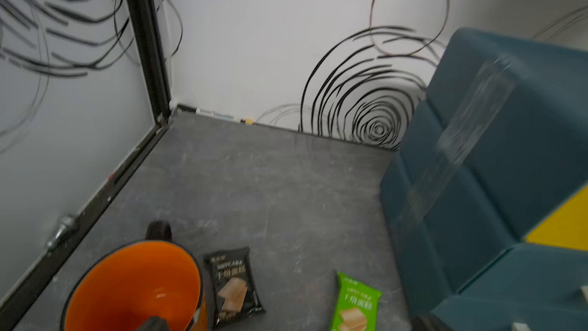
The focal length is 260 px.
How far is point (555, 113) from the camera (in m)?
0.16
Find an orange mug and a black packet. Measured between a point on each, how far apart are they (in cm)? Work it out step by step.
Orange mug: pixel (133, 297), depth ≈ 22.9 cm
Black packet: pixel (233, 286), depth ≈ 26.7 cm
Gap in the image plane ≈ 8.0 cm
Depth gap = 26.7 - 22.9 = 3.8 cm
Straight-line distance = √(gap in the image plane² + depth gap²) = √(8.0² + 3.8²) = 8.9 cm
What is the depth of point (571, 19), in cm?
39.9
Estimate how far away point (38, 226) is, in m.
0.31
